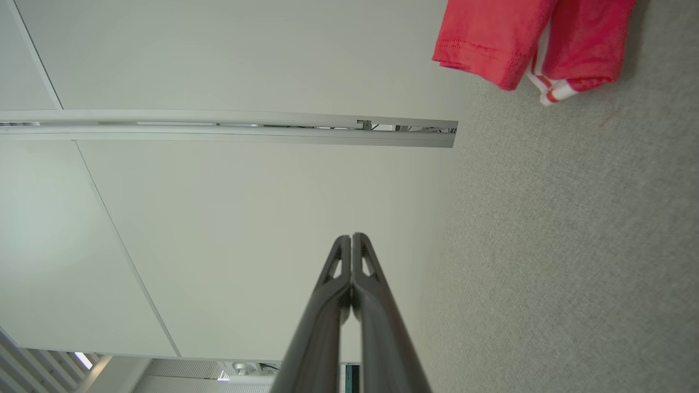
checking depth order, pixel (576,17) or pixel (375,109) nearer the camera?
pixel (576,17)
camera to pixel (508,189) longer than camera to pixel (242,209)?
No.
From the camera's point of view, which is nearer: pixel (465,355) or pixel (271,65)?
pixel (465,355)
